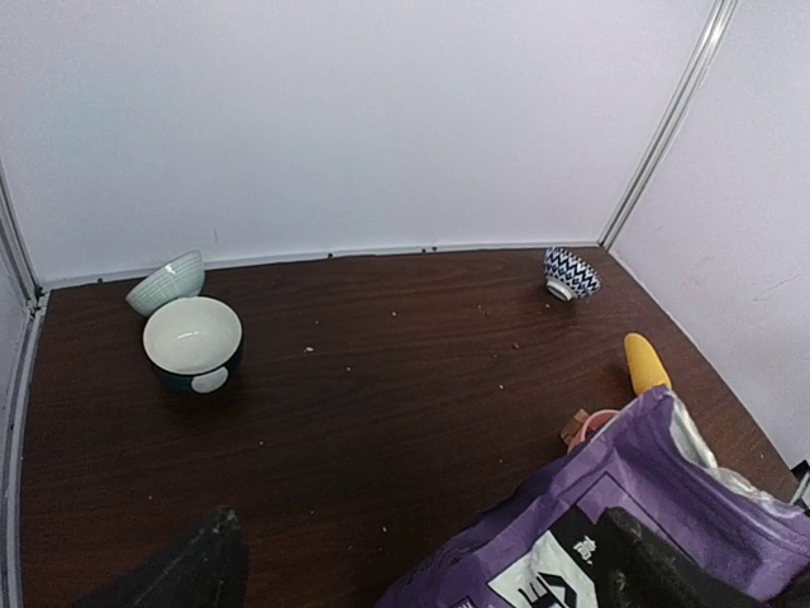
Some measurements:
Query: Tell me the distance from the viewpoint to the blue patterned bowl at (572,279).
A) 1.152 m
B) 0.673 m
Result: B
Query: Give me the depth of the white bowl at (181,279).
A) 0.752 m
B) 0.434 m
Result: B
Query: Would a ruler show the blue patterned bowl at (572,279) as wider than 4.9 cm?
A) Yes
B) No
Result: A
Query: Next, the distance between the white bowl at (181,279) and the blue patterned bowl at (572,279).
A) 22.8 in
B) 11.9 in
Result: A
